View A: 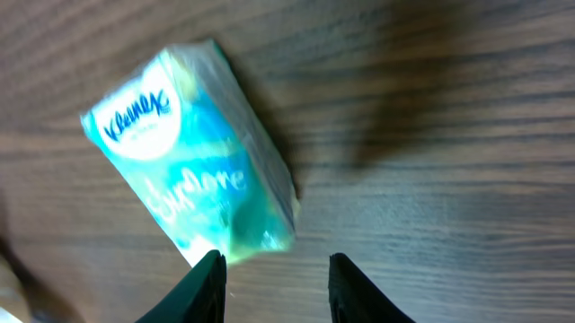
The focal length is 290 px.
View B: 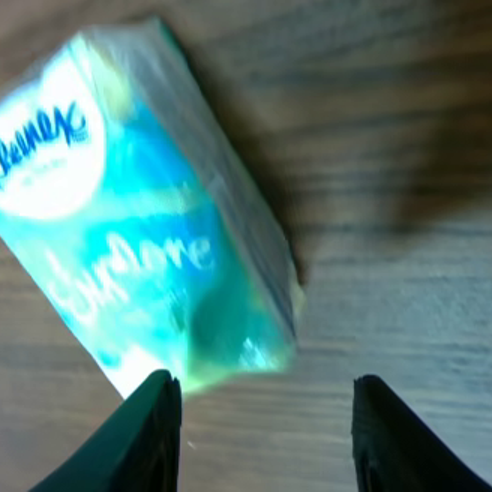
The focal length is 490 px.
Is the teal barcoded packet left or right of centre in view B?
left
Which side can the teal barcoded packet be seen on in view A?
left
